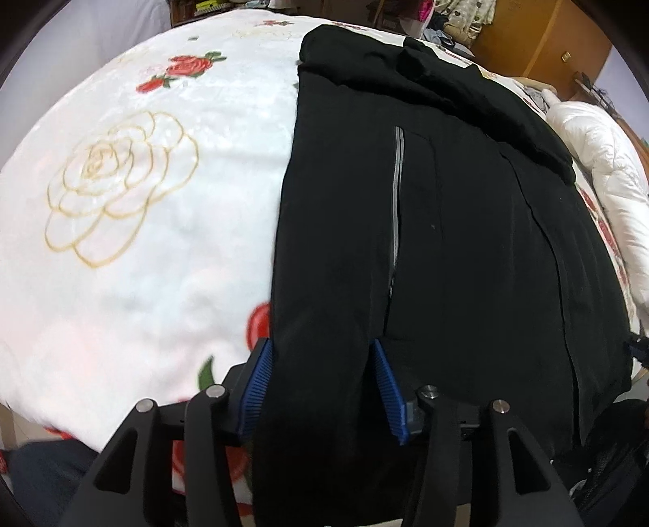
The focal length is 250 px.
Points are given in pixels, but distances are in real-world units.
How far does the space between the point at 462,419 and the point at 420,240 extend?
10.6 cm

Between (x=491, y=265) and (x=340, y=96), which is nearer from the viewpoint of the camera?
(x=491, y=265)

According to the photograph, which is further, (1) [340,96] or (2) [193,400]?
(1) [340,96]

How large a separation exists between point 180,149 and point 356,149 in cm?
15.5

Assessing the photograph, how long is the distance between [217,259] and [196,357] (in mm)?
60

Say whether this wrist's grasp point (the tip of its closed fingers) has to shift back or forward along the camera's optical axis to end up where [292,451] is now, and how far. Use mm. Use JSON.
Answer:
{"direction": "back", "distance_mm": 38}

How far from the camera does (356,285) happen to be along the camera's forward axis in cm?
12.5

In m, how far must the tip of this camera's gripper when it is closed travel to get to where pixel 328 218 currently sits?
0.068

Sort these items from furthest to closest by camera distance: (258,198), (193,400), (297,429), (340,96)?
(340,96) > (258,198) > (297,429) > (193,400)

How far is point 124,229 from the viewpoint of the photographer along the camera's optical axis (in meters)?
0.139

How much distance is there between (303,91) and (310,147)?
0.115 m

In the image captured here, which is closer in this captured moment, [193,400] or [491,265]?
[193,400]

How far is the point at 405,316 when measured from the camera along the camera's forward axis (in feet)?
0.399

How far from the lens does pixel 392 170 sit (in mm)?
160

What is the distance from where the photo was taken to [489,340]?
0.399 feet

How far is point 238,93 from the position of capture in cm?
22.1

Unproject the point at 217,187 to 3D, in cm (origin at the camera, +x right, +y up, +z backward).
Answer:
(-7.6, 6.7, -16.4)

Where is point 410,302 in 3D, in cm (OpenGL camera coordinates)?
(4.7, -1.2, -12.4)

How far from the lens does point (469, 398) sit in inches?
4.44

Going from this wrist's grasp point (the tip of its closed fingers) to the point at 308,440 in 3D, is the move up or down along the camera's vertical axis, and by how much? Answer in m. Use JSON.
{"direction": "down", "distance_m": 0.037}

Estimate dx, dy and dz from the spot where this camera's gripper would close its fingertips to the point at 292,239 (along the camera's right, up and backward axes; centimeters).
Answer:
(-1.4, 5.5, 0.0)

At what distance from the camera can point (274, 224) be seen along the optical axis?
0.158 m

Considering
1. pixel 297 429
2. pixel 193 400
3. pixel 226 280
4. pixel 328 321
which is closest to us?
pixel 193 400

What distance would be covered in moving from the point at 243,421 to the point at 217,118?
260 mm

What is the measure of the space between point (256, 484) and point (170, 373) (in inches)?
2.96

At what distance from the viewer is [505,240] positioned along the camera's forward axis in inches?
5.94

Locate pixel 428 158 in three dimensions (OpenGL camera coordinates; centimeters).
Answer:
(8.7, 9.8, -17.2)
